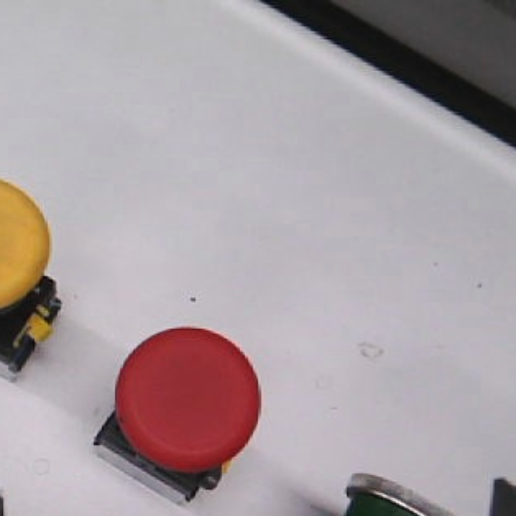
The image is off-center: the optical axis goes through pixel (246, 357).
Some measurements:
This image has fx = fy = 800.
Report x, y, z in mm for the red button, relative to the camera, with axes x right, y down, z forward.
(-15, 8, 211)
